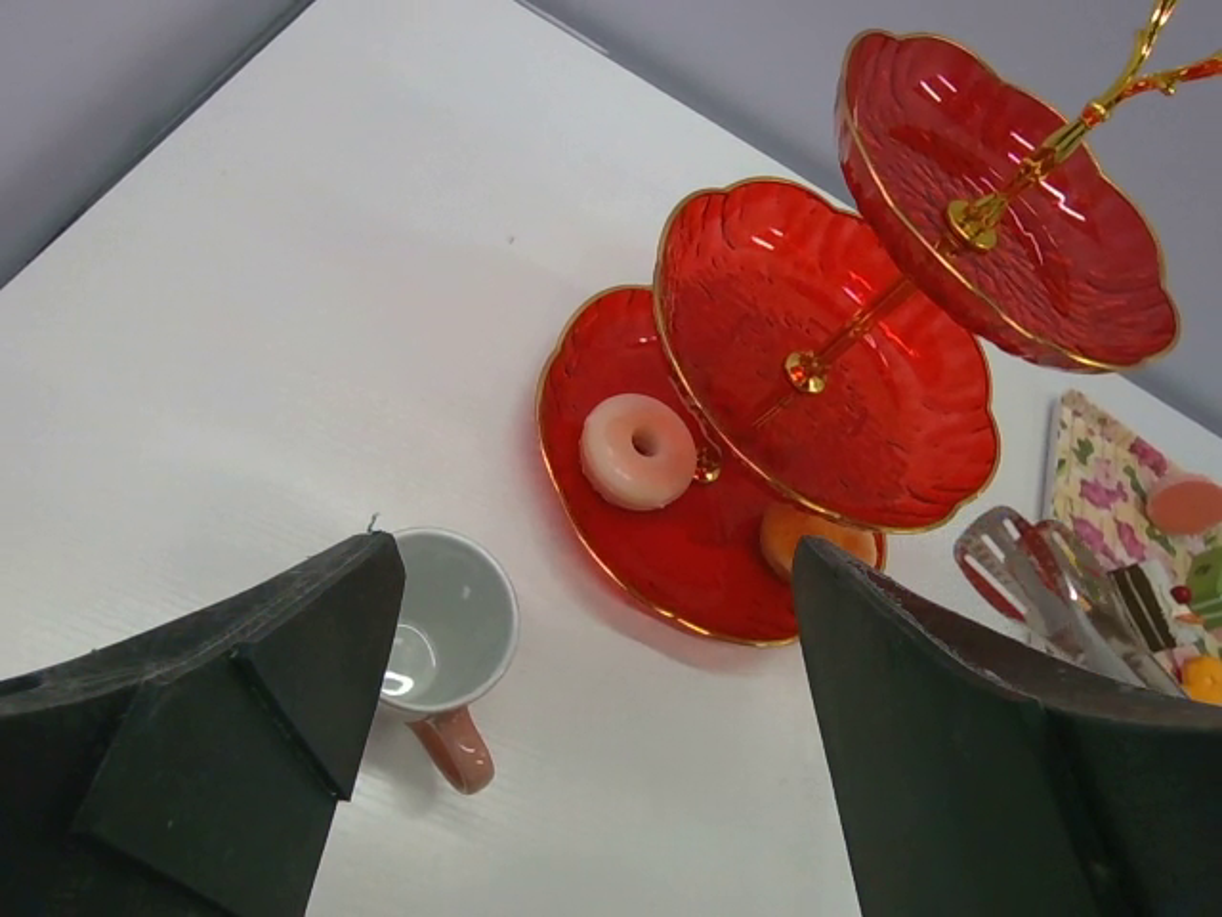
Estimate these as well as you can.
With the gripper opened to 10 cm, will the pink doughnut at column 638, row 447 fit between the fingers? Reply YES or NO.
YES
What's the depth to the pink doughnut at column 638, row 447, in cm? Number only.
43.4
